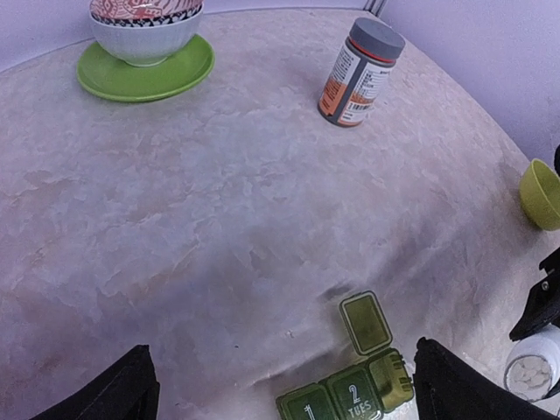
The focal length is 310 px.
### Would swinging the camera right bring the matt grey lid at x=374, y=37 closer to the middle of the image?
yes

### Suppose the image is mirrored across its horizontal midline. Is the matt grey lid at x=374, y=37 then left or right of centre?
right

